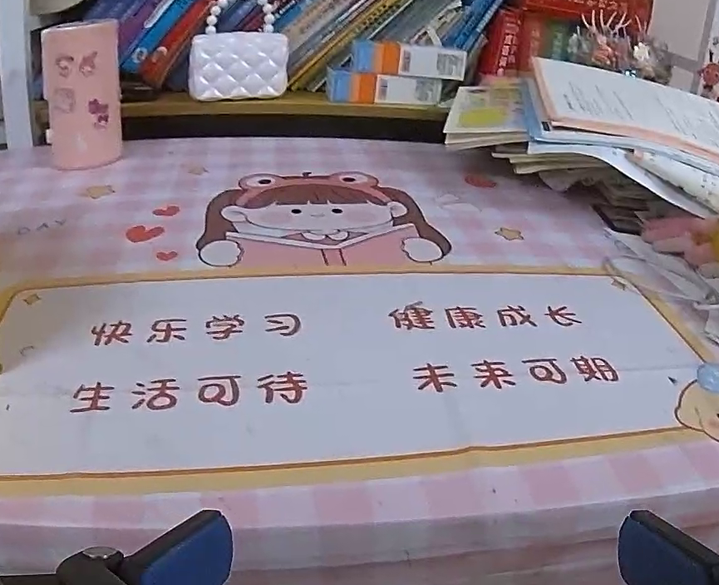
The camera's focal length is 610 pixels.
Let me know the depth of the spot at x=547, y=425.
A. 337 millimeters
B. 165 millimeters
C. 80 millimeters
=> A. 337 millimeters
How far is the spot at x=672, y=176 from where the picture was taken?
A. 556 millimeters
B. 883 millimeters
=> A. 556 millimeters
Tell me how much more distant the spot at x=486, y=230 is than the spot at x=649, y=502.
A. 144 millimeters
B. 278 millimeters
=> B. 278 millimeters
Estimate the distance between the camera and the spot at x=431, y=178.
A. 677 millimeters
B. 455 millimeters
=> A. 677 millimeters
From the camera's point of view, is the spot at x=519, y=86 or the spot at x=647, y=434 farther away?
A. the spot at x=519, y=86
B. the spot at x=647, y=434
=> A. the spot at x=519, y=86
